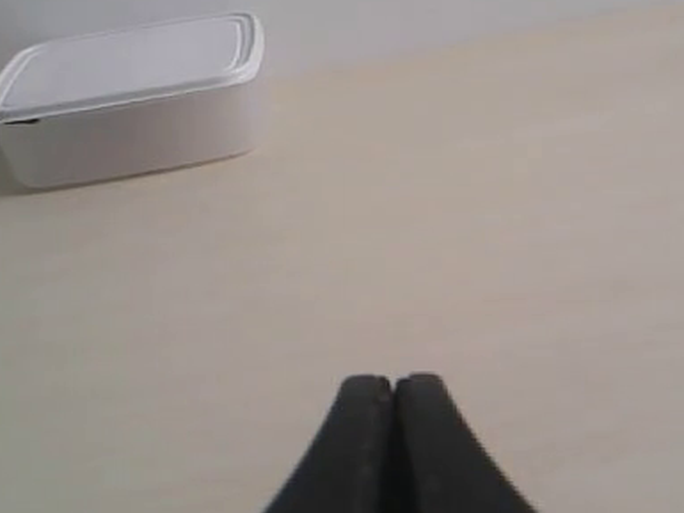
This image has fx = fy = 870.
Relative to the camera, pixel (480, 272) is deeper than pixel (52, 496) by 7.8 centimetres.
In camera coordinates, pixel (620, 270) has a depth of 44.6 centimetres.
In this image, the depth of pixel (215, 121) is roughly 60.3 centimetres.
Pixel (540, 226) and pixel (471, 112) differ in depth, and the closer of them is pixel (540, 226).
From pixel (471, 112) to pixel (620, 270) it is 21.0 centimetres.
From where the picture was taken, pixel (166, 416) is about 41.6 centimetres away.
